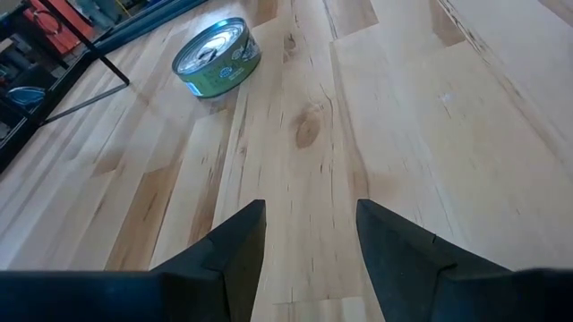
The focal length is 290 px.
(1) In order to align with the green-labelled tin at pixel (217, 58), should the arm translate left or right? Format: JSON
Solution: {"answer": "left"}
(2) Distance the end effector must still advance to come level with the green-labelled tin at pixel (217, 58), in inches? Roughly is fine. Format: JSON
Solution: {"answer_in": 7}
